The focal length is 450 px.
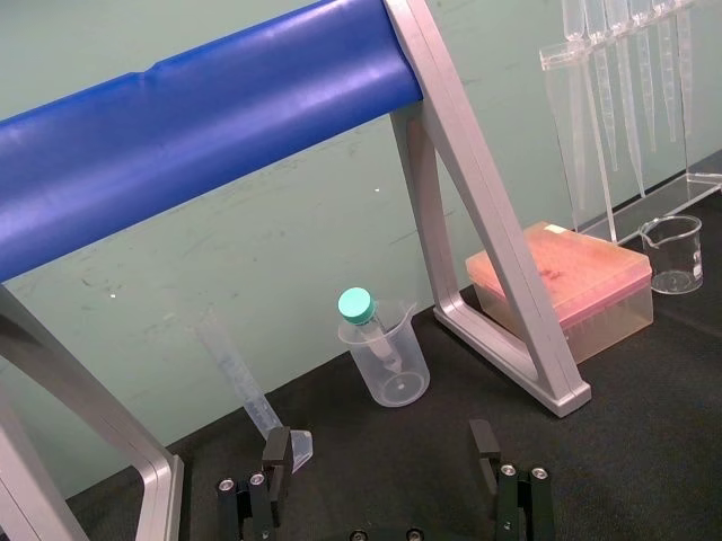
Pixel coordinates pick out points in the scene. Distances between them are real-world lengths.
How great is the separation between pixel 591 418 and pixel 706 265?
0.160 metres

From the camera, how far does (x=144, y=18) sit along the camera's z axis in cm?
54.2

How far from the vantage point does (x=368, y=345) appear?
31.7 centimetres

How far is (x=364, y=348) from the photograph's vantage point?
32.0cm

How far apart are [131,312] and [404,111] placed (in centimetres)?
54.2

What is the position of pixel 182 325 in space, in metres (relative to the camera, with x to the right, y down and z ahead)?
(-0.279, 0.083, 0.682)

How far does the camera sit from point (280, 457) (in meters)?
0.166

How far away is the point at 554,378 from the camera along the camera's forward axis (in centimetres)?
26.7

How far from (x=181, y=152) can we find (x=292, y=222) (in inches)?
17.17

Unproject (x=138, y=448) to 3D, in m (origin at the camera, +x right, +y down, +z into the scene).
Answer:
(-0.186, 0.146, 0.365)

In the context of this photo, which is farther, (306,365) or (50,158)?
(306,365)

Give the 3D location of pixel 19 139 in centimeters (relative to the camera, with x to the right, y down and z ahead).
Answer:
(-17.3, -6.6, 22.3)

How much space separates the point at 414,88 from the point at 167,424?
69.7 cm

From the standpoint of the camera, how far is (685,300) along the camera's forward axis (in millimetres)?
311

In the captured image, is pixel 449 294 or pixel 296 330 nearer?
pixel 449 294

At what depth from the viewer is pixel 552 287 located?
29.7 cm

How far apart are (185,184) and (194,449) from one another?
28.9cm

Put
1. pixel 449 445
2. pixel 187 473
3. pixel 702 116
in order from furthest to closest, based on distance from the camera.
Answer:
pixel 702 116
pixel 187 473
pixel 449 445

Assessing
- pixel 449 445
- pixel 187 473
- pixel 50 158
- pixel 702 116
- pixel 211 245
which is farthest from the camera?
pixel 702 116

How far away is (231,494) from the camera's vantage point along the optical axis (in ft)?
0.480

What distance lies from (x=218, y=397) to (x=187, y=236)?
276mm

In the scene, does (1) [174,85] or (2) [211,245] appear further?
(2) [211,245]

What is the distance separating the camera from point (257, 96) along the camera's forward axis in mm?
239
